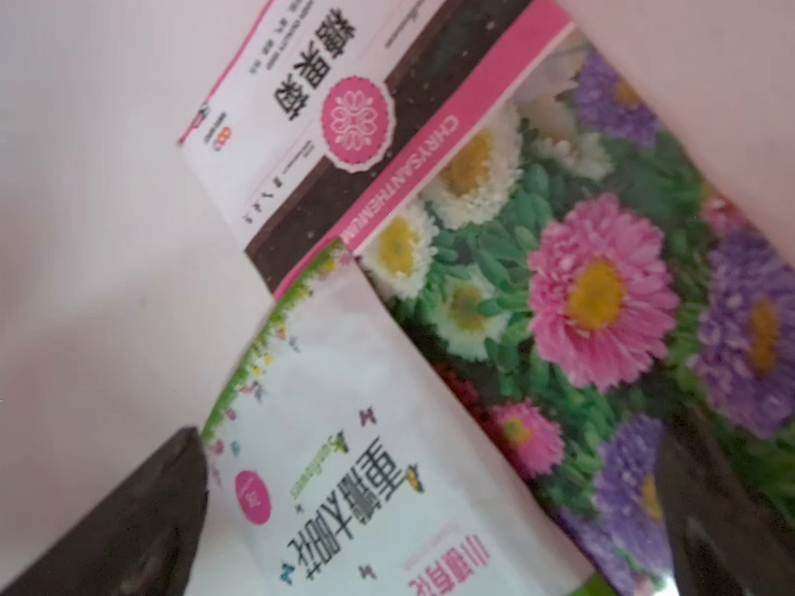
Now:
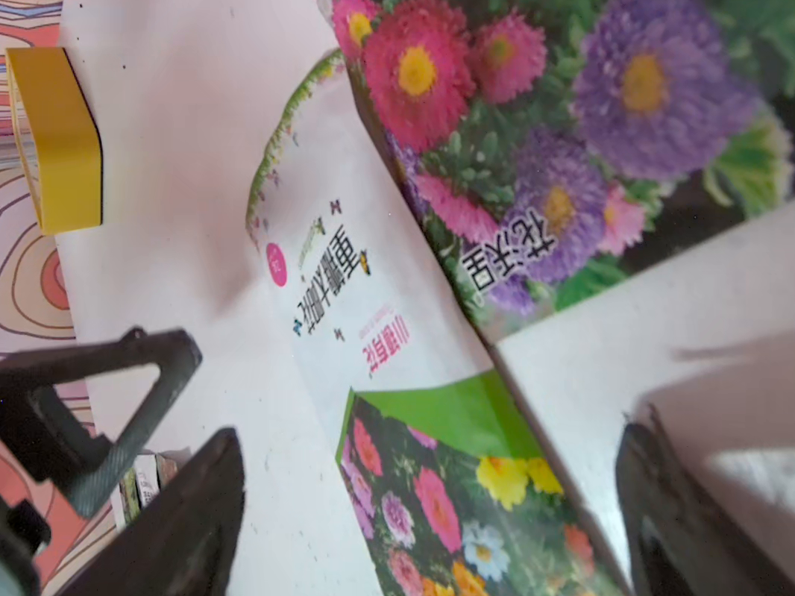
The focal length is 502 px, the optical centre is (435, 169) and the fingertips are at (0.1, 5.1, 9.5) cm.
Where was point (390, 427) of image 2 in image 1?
out of view
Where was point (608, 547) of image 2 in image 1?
out of view
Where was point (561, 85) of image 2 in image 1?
[582, 478]
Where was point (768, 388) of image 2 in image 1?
out of view
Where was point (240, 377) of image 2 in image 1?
out of view
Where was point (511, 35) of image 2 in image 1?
[527, 421]
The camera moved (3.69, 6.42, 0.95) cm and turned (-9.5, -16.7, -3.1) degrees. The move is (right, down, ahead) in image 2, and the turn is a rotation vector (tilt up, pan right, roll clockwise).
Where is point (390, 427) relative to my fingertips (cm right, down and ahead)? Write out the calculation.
In image 1: out of view, so can't triangulate
Depth by eye ≈ 15.8 cm
Right of the camera ≈ -1.4 cm
Down from the camera ≈ 7.6 cm
Offset = (right, down, depth) - fingertips = (-1.4, 7.6, 15.8) - (0.1, 5.1, 9.5) = (-1.5, 2.5, 6.3) cm
Between the fingers? no
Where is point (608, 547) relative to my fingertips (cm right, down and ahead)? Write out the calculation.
In image 1: out of view, so can't triangulate
Depth by eye ≈ 10.6 cm
Right of the camera ≈ 3.7 cm
Down from the camera ≈ 7.5 cm
Offset = (right, down, depth) - fingertips = (3.7, 7.5, 10.6) - (0.1, 5.1, 9.5) = (3.6, 2.4, 1.1) cm
Between the fingers? no
